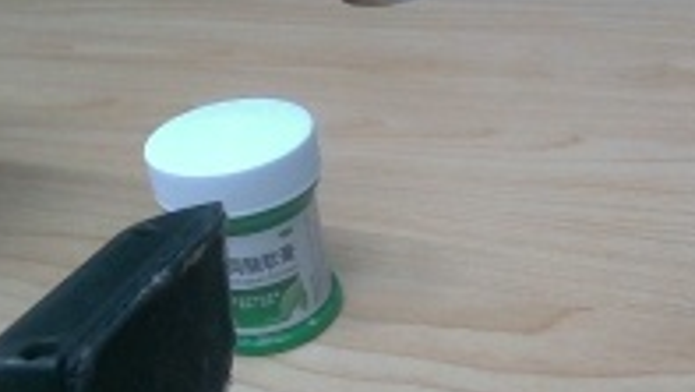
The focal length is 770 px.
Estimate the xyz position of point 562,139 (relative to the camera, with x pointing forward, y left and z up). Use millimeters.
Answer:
(280, -81, 21)

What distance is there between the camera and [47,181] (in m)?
0.302

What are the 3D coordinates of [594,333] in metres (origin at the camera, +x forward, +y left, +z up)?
(0.189, -0.063, -0.035)

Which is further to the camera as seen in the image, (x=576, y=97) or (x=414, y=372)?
(x=576, y=97)

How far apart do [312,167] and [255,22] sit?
270 mm

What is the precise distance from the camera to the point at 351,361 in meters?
0.194

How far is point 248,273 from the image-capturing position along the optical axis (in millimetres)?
189

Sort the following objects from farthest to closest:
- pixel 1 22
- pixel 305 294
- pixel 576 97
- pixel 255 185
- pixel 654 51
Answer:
pixel 1 22 → pixel 654 51 → pixel 576 97 → pixel 305 294 → pixel 255 185

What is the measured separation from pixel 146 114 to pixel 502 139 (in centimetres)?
15.7

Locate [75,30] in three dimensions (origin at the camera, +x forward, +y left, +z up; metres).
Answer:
(0.463, 0.152, 0.094)

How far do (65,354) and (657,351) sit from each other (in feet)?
0.509

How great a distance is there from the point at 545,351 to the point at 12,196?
0.668 ft

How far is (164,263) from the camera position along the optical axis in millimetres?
81

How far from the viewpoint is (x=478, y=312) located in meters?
0.203

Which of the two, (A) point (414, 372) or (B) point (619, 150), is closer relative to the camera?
(A) point (414, 372)

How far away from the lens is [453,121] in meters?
0.304

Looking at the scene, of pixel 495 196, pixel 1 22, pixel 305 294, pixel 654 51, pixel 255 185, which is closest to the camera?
pixel 255 185

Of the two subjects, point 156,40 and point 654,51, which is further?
point 156,40

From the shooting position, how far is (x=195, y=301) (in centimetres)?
8.7

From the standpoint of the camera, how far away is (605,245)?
0.221 metres

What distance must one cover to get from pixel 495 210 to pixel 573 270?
0.040 meters

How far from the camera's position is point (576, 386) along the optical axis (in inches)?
6.88

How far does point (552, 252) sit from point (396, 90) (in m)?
0.138
